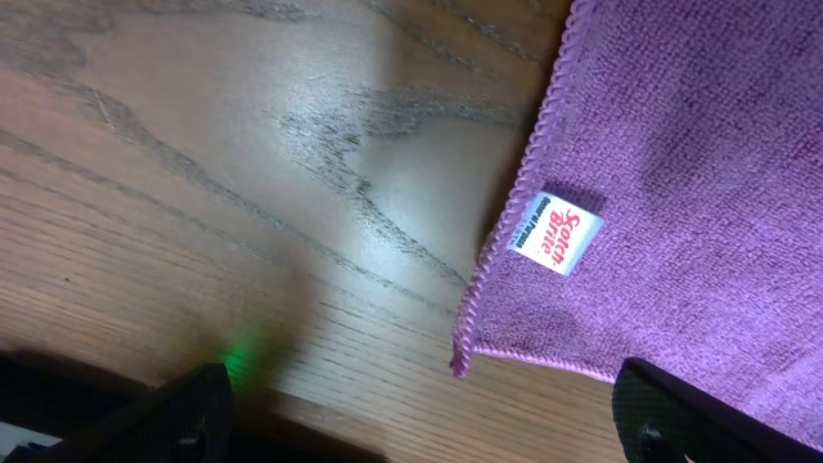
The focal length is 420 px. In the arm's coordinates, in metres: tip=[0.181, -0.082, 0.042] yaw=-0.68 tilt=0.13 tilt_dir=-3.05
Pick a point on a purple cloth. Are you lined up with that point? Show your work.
Purple cloth: pixel (675, 145)
Going straight down, the gripper lands at: (428, 244)
Gap right in the picture: about 0.068 m
Gap up in the picture: about 0.040 m
Picture right, in the arm's axes = (cos(yaw), sin(yaw)) = (cos(-0.68), sin(-0.68)) = (0.778, -0.629)
Picture up, in the arm's axes = (-sin(yaw), cos(yaw)) = (0.629, 0.778)
Move = gap right * picture right + gap up * picture up = 0.068 * (0.778, -0.629) + 0.040 * (0.629, 0.778) = (0.078, -0.012) m
Goal = tip + move = (0.181, -0.082) + (0.078, -0.012) = (0.259, -0.094) m
Distance to move = sqrt(0.078^2 + (-0.012)^2) = 0.079 m
Lined up (within 0.02 m)? 0.079 >= 0.02, so no
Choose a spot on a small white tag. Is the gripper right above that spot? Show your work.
Small white tag: pixel (558, 226)
Going straight down, the gripper lands at: (428, 244)
Gap right in the picture: about 0.039 m
Gap up in the picture: about 0.016 m
Picture right, in the arm's axes = (cos(yaw), sin(yaw)) = (cos(-0.68), sin(-0.68)) = (0.778, -0.629)
Picture up, in the arm's axes = (-sin(yaw), cos(yaw)) = (0.629, 0.778)
Move = gap right * picture right + gap up * picture up = 0.039 * (0.778, -0.629) + 0.016 * (0.629, 0.778) = (0.040, -0.012) m
Goal = tip + move = (0.181, -0.082) + (0.040, -0.012) = (0.221, -0.094) m
Distance to move = sqrt(0.040^2 + (-0.012)^2) = 0.042 m
Lined up (within 0.02 m)? 0.042 >= 0.02, so no
